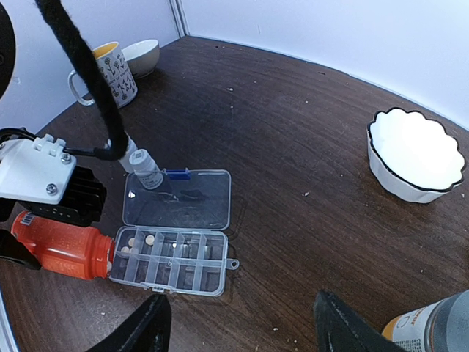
- Would moving right or moving left take the gripper away from the orange bottle?
A: left B: right
- B
- Based on the image, should the gripper go right or left to steer clear of the white scalloped bowl at (418, 163)?
A: left B: right
- A
- Moving the gripper 0.2 m ahead, are its fingertips left short of the orange bottle?
A: No B: Yes
- A
- camera-relative depth of the white scalloped bowl at (418, 163) versus the orange bottle: closer or farther?
A: farther B: closer
- A
- Vertically in the image, from the orange bottle to the white scalloped bowl at (418, 163): up or down?
A: up B: down
- A
